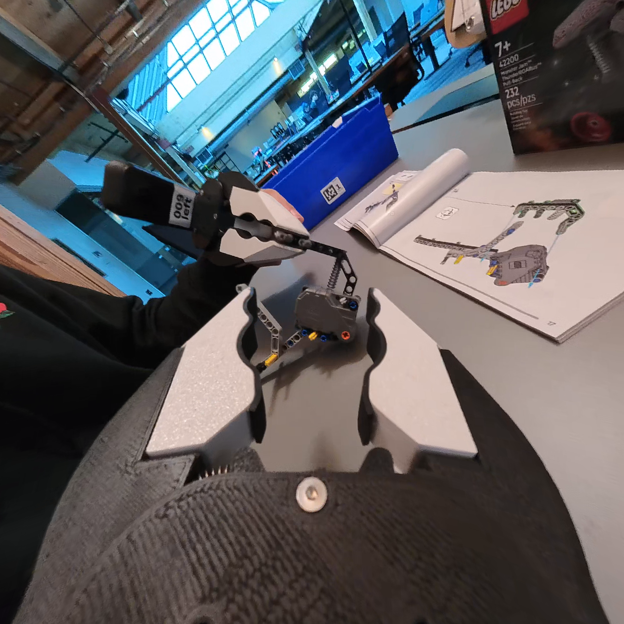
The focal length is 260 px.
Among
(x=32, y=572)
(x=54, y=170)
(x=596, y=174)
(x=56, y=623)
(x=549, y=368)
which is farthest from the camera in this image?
(x=54, y=170)

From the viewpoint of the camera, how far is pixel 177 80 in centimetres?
493.5

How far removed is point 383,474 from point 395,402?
0.88 inches

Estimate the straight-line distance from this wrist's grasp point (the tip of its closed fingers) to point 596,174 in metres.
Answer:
0.219

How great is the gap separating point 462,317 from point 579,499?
0.103 metres

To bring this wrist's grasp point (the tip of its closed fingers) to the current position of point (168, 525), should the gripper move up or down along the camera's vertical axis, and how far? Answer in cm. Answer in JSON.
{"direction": "down", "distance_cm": 5.2}

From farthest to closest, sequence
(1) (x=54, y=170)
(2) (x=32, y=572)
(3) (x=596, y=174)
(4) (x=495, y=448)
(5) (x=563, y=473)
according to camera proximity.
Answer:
1. (1) (x=54, y=170)
2. (3) (x=596, y=174)
3. (2) (x=32, y=572)
4. (5) (x=563, y=473)
5. (4) (x=495, y=448)

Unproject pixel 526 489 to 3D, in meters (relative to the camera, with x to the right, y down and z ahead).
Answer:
(0.044, 0.037, 0.054)

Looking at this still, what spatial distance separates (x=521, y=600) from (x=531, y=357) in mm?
128

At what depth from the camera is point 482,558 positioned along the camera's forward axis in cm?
4.2

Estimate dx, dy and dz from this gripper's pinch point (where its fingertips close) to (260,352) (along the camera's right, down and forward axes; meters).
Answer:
(-0.062, 0.063, 0.160)

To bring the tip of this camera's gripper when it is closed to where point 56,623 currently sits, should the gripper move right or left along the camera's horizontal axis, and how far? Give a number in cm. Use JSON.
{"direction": "left", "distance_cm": 3.6}

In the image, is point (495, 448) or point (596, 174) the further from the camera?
point (596, 174)

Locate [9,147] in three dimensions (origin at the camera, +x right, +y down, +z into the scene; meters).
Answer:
(-4.218, -2.296, 3.651)

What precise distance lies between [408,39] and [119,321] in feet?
12.829

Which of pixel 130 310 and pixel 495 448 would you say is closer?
pixel 495 448

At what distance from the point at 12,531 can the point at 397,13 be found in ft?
23.027

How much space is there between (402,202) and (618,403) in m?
0.241

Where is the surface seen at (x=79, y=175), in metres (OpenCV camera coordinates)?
(-3.905, -2.301, 4.397)

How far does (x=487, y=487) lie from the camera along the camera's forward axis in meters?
0.054

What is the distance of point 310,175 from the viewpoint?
463mm

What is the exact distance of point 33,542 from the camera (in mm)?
173

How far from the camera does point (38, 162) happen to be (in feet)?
12.789

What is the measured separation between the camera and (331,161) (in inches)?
18.13

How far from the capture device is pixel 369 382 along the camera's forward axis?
77mm

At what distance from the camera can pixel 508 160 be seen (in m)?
0.264
